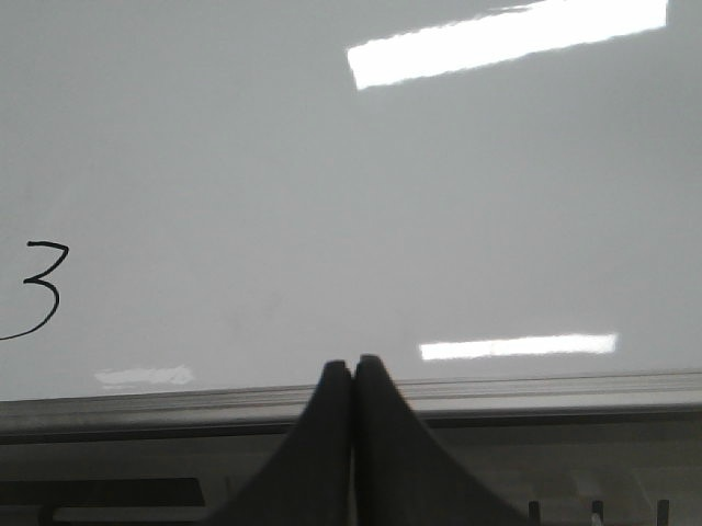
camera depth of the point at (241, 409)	12 inches
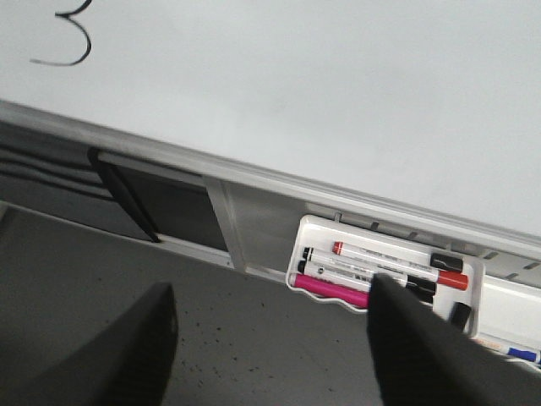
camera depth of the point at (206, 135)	13 inches
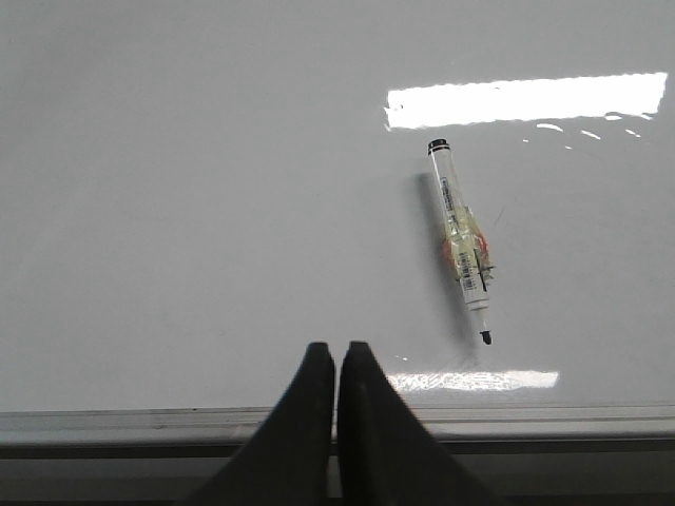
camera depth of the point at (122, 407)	12 inches
